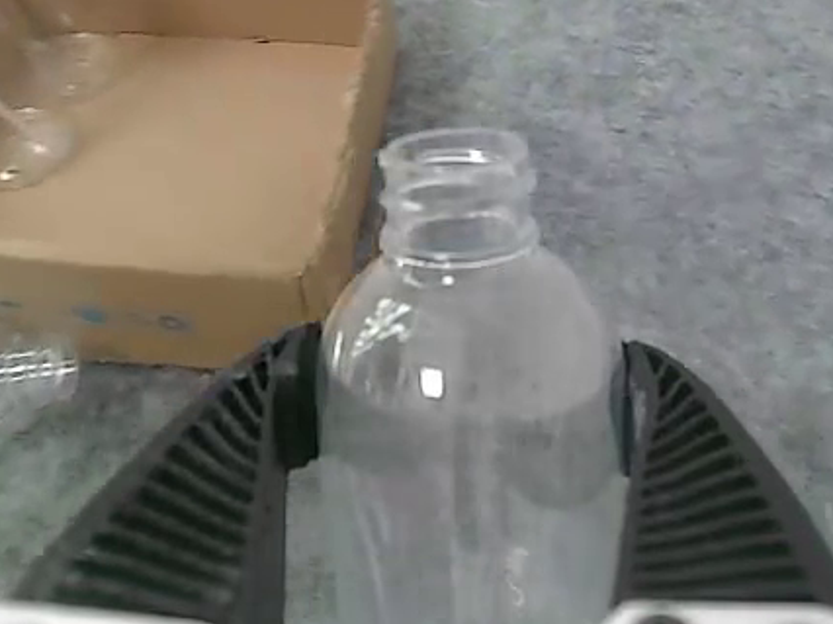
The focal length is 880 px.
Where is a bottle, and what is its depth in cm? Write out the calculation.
Position in the image: (474, 484)
Opposite edges: (321, 389), (609, 389)
Size in pixels = 609 − 321 = 288 px
Actual size ≈ 3.9 cm
Distance from the camera = focal length × actual size ÷ size in pixels = 880 × 3.9 ÷ 288 = 11.9 cm
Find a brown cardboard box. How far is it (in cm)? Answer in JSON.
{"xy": [196, 229], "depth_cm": 30.1}
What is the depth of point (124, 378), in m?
0.261
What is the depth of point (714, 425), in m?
0.105
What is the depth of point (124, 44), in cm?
36.2
